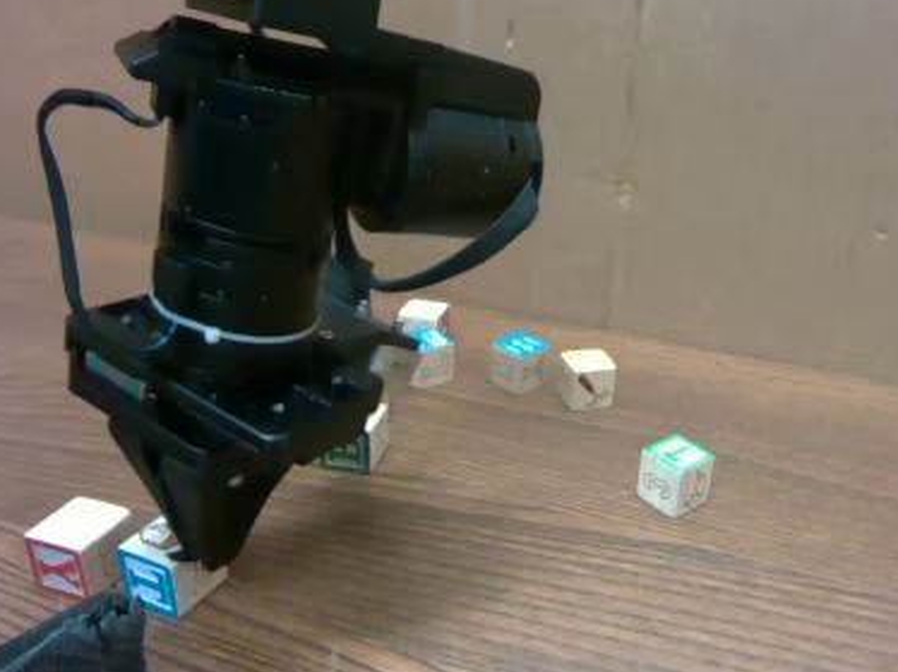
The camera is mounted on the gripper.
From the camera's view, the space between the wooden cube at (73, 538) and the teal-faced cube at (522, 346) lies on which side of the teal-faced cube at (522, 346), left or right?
Left.
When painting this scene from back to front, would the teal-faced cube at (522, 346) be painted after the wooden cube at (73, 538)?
No.
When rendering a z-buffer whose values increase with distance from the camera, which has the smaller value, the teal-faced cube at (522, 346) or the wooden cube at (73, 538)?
The wooden cube.
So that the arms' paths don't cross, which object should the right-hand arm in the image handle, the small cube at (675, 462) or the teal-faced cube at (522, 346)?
The small cube.
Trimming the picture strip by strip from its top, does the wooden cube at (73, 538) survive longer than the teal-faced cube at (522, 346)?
Yes.
